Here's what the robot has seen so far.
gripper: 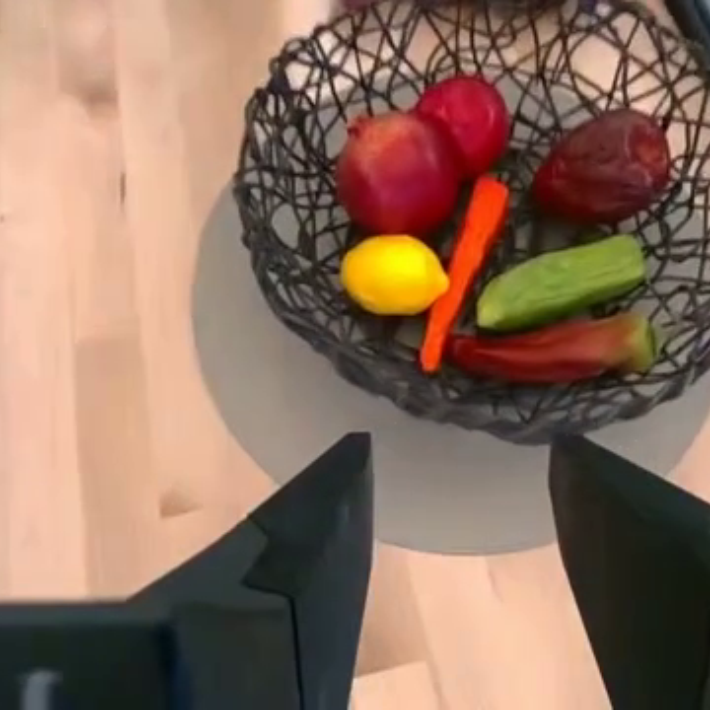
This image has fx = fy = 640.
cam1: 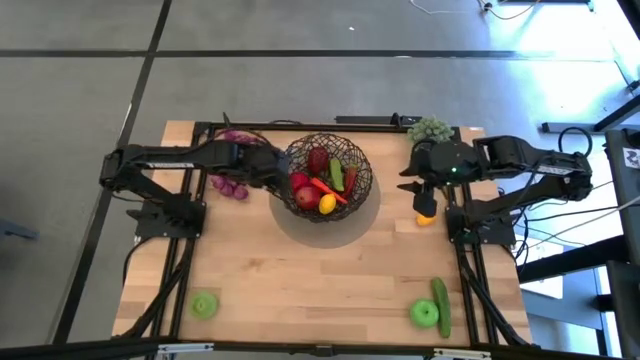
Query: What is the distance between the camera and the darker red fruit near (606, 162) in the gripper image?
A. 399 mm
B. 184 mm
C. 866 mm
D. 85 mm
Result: A
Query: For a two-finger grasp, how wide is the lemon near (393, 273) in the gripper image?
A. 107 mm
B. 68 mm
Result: B
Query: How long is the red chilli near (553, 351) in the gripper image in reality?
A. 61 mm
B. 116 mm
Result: B
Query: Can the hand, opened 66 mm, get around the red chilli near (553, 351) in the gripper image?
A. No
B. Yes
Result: B
